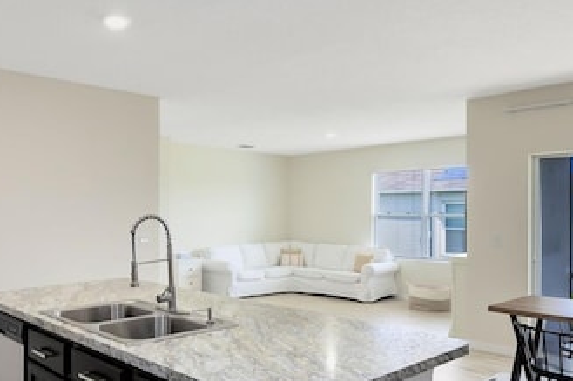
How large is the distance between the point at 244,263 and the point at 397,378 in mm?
7358

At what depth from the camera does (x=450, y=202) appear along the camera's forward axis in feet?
28.4

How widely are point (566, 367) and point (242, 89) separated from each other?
3.31 meters

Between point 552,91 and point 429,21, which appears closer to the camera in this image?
point 429,21

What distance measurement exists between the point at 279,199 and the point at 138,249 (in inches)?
208

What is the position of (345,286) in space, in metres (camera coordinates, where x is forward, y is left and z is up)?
(8.37, -0.87, -1.51)

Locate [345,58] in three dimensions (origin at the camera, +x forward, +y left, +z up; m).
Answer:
(4.15, -0.42, 1.00)

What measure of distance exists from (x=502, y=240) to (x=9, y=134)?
15.4 feet

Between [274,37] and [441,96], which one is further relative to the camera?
[441,96]

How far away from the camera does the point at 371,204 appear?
9250mm

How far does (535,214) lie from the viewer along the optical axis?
17.9 ft

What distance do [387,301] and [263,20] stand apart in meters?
6.12

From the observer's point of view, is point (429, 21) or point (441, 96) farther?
point (441, 96)

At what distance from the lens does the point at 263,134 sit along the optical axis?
7672 millimetres

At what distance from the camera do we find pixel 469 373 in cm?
471

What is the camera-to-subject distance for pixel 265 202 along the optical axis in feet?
32.8

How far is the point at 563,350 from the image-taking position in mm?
3536

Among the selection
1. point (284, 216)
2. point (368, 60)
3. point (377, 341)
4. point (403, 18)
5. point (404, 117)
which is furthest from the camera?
point (284, 216)

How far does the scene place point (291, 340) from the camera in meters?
1.96

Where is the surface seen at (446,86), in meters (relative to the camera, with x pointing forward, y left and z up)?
(5.14, -1.41, 0.94)

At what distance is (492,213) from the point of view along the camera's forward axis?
5.61 meters

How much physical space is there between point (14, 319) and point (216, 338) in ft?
3.69

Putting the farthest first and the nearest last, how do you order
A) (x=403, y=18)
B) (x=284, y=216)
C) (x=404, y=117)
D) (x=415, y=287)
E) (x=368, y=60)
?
1. (x=284, y=216)
2. (x=415, y=287)
3. (x=404, y=117)
4. (x=368, y=60)
5. (x=403, y=18)
